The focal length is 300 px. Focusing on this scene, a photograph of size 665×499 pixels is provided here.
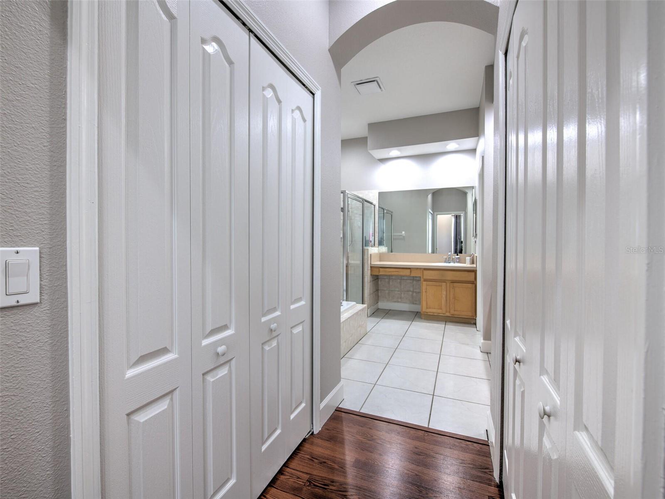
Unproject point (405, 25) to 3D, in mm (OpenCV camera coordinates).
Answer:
(474, -1462, 1965)

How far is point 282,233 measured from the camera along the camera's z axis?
1.55 m

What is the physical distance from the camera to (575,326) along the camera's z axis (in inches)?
21.6

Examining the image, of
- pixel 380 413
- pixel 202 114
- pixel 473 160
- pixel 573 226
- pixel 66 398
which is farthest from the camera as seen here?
pixel 473 160

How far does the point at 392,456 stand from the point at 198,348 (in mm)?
1295

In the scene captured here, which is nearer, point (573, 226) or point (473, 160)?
point (573, 226)

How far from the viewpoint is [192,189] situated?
1.00m

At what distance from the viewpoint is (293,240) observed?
65.2 inches

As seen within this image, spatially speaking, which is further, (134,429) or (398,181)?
(398,181)

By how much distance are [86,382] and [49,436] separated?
0.12m

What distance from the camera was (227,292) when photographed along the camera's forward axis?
118 cm

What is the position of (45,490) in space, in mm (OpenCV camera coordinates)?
(-624, 524, 654)

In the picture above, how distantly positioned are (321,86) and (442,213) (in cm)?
330

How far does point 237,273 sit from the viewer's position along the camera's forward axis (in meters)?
1.23

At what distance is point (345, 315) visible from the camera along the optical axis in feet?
10.7

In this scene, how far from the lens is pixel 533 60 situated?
87 centimetres

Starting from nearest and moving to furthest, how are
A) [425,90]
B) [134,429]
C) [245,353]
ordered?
[134,429], [245,353], [425,90]

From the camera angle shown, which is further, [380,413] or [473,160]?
[473,160]

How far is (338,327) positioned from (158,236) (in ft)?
5.11

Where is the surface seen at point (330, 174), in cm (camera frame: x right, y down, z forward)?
(-1, -50, 202)

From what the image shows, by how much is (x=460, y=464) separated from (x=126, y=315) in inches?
69.1

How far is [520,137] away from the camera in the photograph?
1.06 metres

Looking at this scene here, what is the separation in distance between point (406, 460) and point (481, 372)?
142 centimetres
